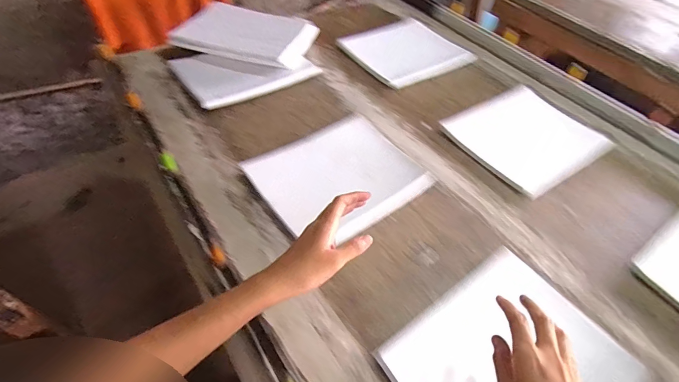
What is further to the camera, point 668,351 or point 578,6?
point 578,6

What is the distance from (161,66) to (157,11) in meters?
0.901

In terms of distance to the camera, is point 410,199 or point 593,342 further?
point 410,199

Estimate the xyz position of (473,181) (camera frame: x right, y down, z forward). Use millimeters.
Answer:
(246, -18, 658)

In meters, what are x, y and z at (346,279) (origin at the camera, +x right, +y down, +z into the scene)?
(0.011, 0.128, 0.524)

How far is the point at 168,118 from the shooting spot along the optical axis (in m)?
0.685

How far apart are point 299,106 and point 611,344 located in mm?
650

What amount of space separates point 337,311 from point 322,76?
0.546 m

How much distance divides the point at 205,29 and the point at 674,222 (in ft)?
3.275

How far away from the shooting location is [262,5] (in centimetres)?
180.9

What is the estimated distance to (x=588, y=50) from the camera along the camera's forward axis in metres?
1.201

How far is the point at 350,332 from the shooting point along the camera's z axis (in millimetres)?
473

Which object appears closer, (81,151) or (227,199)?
(227,199)

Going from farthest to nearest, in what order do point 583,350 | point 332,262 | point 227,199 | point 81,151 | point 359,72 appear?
1. point 81,151
2. point 359,72
3. point 227,199
4. point 583,350
5. point 332,262

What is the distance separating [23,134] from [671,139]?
2152 millimetres

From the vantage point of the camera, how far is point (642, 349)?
0.491 m

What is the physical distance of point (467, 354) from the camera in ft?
1.501

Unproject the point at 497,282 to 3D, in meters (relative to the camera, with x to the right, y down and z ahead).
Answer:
(0.230, 0.133, 0.523)

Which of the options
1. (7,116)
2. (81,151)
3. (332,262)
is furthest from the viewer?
(81,151)

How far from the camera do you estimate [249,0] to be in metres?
1.718

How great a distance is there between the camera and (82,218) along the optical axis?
1463 mm

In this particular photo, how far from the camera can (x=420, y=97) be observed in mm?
811

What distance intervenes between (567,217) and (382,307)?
37.6cm
